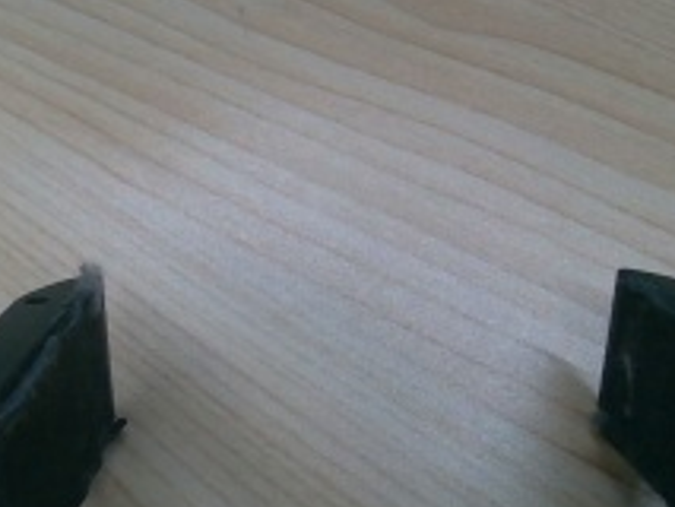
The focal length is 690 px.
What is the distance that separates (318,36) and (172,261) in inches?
2.40

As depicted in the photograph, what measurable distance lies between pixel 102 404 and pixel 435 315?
0.184 ft

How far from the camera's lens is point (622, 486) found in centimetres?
10.7

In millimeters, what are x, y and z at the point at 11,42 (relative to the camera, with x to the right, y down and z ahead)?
(-70, -45, 145)

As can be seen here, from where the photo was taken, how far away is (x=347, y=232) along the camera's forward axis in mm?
126

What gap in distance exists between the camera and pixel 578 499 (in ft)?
0.345

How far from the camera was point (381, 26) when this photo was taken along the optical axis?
151 millimetres

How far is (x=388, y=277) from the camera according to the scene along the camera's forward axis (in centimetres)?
12.2

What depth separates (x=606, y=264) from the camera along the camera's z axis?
0.412 feet

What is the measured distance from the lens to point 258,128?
0.137 m

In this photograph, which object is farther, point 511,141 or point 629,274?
point 511,141

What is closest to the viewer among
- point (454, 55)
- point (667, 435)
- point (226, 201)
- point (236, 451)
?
point (667, 435)

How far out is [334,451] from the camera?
107mm

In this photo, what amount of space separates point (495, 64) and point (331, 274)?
6.1 centimetres

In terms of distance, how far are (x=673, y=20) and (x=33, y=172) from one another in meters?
0.140

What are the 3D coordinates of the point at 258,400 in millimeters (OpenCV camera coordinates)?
(-13, 24, 110)

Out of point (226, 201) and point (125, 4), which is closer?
point (226, 201)

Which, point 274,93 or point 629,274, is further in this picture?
point 274,93

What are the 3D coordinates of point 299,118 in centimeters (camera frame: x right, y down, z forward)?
(-0.8, -2.7, 13.8)

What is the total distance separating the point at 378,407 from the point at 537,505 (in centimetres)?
2.7

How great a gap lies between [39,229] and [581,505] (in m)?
0.102

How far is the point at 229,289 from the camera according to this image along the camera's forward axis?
119 mm

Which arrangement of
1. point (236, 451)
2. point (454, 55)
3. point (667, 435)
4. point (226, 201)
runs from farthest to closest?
1. point (454, 55)
2. point (226, 201)
3. point (236, 451)
4. point (667, 435)
